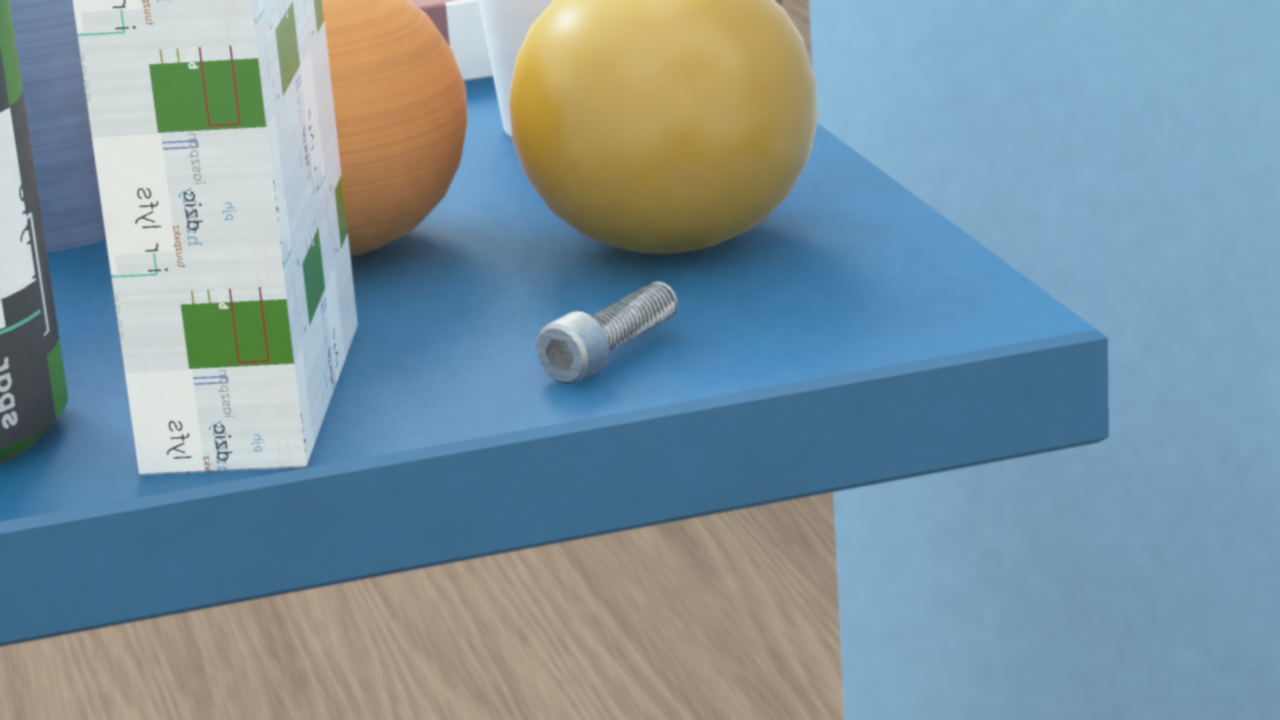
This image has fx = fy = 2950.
Which lies at a shorter distance from the camera: the surface at (x=55, y=274) or the surface at (x=8, y=315)?
The surface at (x=8, y=315).
Would you say the bolt @ (x=601, y=332) sits under 30 cm away from the camera? Return a boolean.
False
Order the surface at (x=129, y=283) and the surface at (x=463, y=672) by distance to the camera: which is closest?
The surface at (x=129, y=283).
What's the length of the vector from the bolt @ (x=601, y=332) to the surface at (x=29, y=348)?
13.4 cm.
depth from camera for the surface at (x=317, y=334)
69.2 cm.
Report the point-to-point distance between the surface at (x=129, y=283) and the surface at (x=8, y=315).
3.5 cm.
How far is the surface at (x=29, y=348) from where the picture was taken?
67.9 cm.
What's the z-distance of the surface at (x=501, y=293) from the camera?
77.1 cm.
